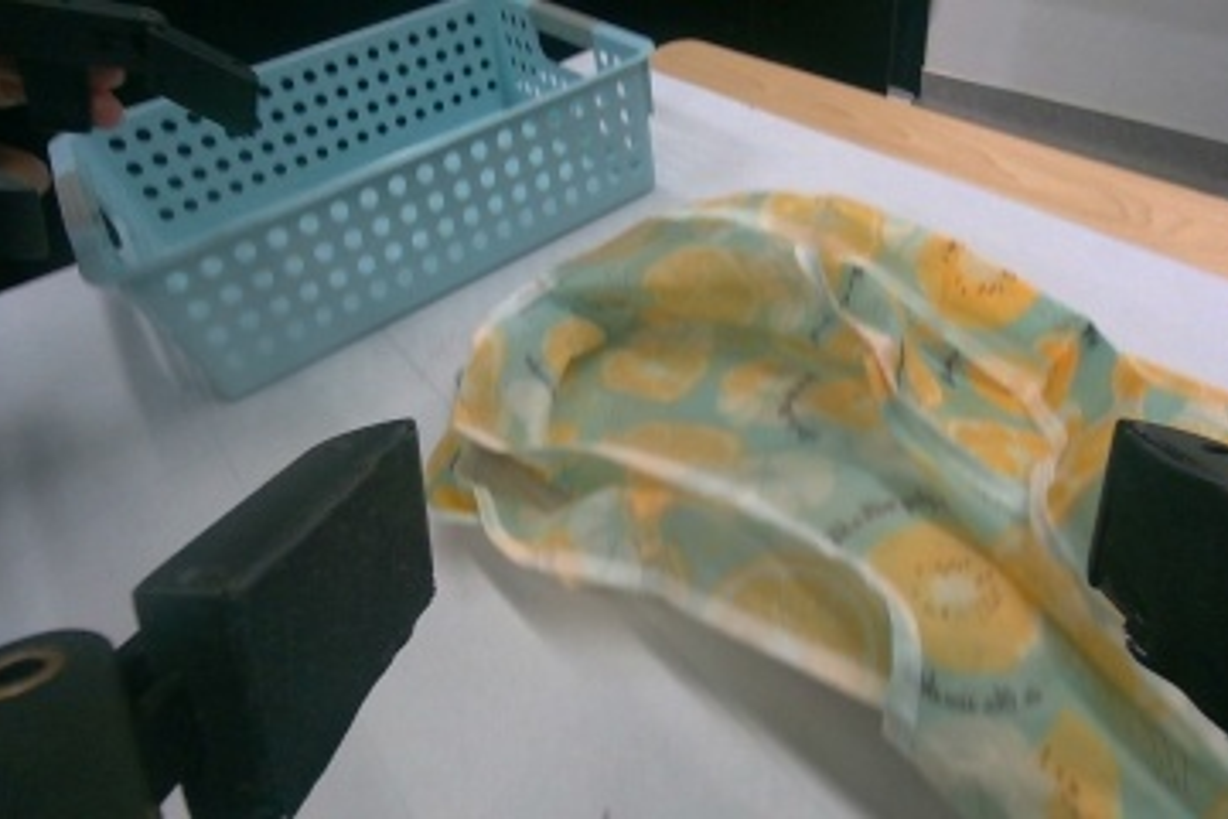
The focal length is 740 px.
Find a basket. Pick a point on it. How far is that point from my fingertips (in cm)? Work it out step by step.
Where the fingertips would meet: at (749, 452), depth ~ 11.2 cm
Basket: at (438, 148), depth ~ 35.6 cm
Forward = object depth - fingertip depth = 35.6 - 11.2 = 24.4 cm
Right of the fingertips ~ -13.1 cm
Down from the fingertips ~ -13.2 cm
Total distance = sqrt(forward**2 + right**2 + down**2) = sqrt(24.4**2 + (-13.1)**2 + (-13.2)**2) = 30.7 cm
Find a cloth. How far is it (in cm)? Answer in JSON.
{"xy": [786, 418], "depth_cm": 27.0}
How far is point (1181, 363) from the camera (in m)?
0.304
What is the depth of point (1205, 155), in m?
1.454
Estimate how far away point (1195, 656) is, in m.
0.077
